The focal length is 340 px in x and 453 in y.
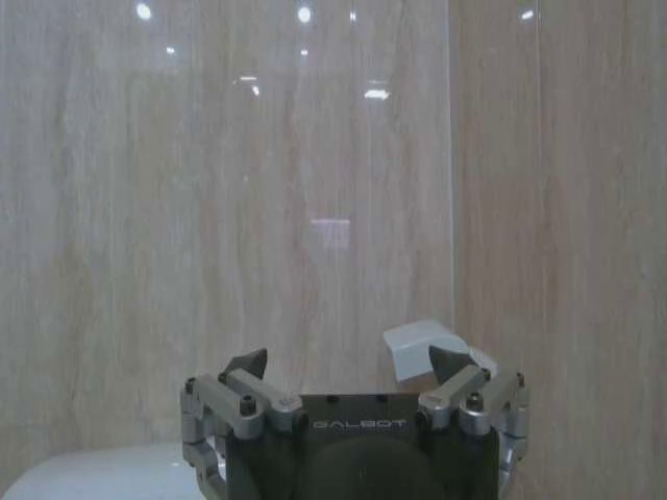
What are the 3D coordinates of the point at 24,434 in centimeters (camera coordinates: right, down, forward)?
(-50.0, 21.7, 53.8)

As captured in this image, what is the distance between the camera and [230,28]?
0.597 m

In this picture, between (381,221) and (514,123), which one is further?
(381,221)

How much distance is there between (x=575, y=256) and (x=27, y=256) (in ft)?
2.592

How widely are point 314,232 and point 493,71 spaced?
1.090 feet

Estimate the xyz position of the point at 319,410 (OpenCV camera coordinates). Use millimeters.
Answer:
(-7, 44, 126)

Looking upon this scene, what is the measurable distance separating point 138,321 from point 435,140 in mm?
565

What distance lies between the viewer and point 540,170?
1.299 ft

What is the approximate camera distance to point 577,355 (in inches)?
13.58

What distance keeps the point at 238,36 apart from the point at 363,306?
0.419m

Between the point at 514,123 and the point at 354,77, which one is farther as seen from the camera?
the point at 354,77

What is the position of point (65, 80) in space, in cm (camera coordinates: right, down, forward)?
(-46.6, -22.4, 57.6)

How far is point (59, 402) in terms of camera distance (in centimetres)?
54.7

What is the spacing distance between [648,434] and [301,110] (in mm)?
543

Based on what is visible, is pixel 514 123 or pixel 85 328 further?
pixel 85 328

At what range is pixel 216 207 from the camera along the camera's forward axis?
58.4 cm

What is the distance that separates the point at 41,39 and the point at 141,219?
286mm

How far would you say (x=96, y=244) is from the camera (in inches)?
22.41

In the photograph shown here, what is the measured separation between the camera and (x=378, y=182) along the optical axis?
0.595 m

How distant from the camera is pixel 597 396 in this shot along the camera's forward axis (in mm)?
321

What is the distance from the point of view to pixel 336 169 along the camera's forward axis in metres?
0.594
